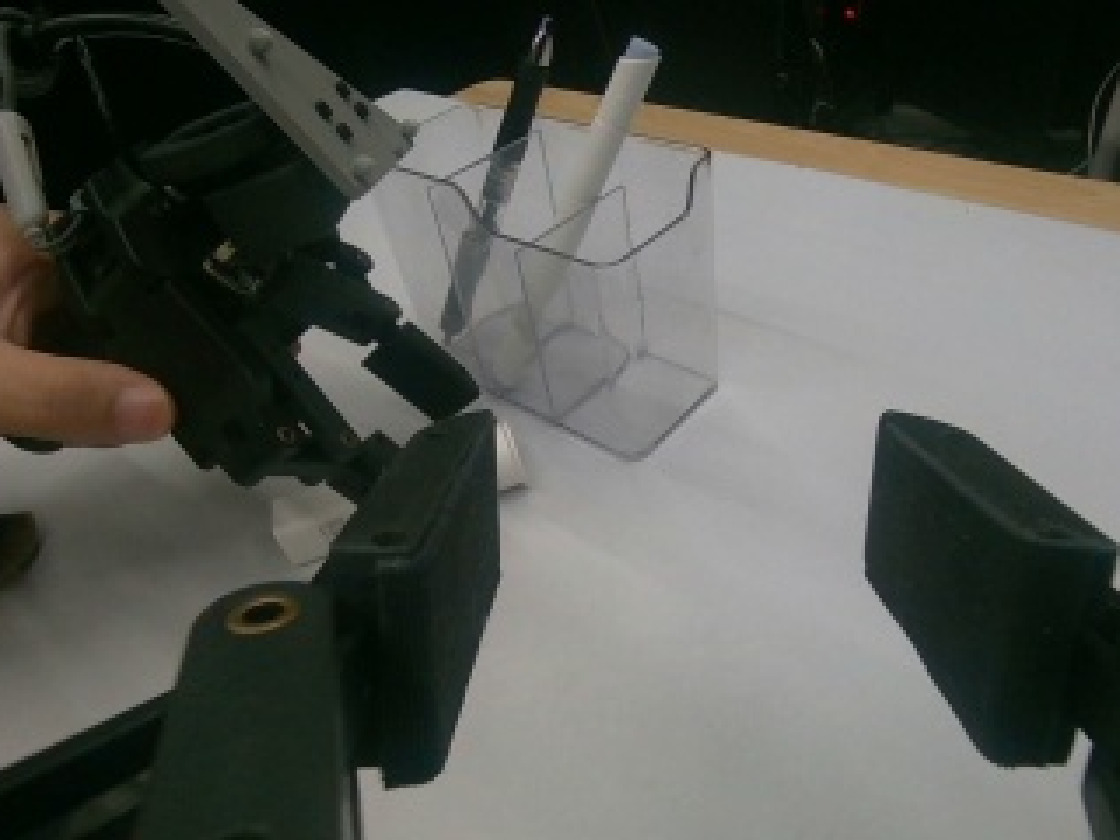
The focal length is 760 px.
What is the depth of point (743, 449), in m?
0.293
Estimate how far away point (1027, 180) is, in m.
0.471
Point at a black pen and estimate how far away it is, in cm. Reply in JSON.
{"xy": [509, 148], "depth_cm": 29.7}
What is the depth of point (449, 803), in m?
0.203
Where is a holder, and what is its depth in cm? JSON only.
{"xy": [575, 327], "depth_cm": 26.3}
